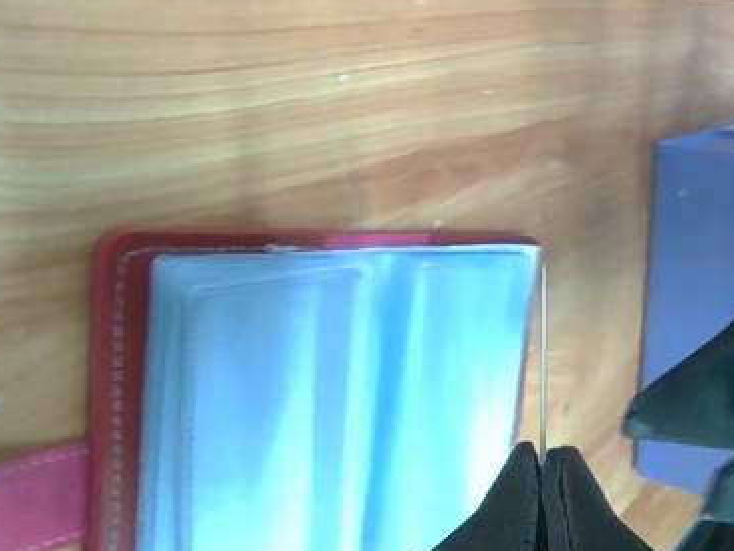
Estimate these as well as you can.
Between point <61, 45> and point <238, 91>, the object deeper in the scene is point <238, 91>.
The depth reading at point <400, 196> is 24.4 centimetres.
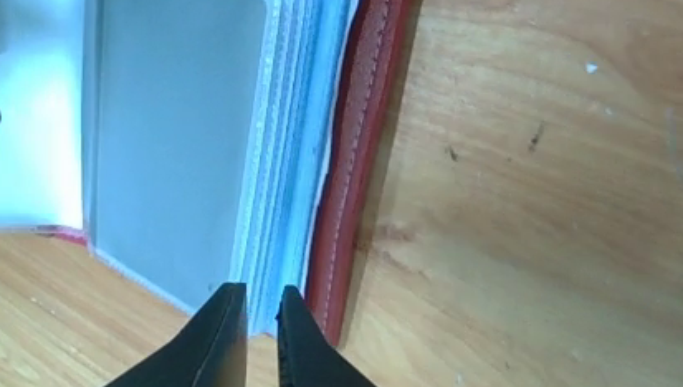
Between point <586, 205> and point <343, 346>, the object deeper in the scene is point <343, 346>.
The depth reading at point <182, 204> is 18.0 centimetres.
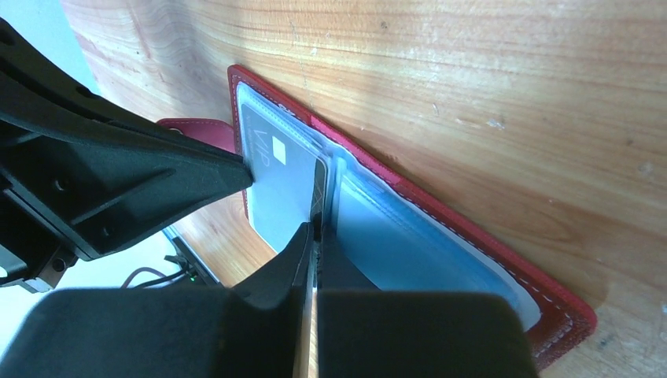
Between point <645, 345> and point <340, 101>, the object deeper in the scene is point <340, 101>.
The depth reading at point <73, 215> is 15.1 centimetres.
